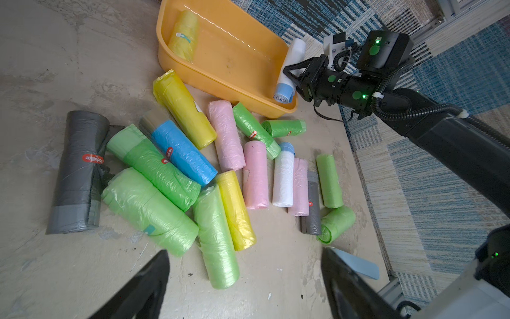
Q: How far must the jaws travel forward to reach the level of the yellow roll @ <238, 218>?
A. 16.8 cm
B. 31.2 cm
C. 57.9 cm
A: A
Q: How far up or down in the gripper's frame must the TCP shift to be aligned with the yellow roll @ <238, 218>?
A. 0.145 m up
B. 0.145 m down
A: B
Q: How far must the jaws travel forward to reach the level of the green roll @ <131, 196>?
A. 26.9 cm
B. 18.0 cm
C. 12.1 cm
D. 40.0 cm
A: C
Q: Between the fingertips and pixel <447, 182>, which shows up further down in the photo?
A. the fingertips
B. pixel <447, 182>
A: A
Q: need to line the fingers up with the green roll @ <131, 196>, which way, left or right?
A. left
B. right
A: A
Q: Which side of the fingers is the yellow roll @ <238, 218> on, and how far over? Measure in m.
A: 0.015 m to the left
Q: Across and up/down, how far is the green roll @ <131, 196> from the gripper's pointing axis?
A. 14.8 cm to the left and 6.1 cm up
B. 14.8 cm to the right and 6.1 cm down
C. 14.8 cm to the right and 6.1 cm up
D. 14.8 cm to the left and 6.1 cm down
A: D
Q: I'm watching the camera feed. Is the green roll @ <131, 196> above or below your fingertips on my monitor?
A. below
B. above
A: B
